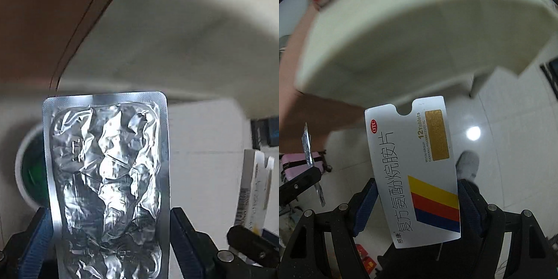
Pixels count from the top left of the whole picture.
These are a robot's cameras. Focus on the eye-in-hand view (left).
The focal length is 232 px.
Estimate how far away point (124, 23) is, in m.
0.19
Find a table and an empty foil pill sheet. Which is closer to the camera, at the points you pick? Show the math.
Table: pixel (182, 28), depth ~ 19.1 cm
Empty foil pill sheet: pixel (107, 192), depth ~ 12.8 cm
Depths: 12.8 < 19.1
Closer to the camera: empty foil pill sheet
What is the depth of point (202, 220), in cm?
105.4
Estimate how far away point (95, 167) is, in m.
0.13
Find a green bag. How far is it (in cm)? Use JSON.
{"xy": [30, 174], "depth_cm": 61.2}
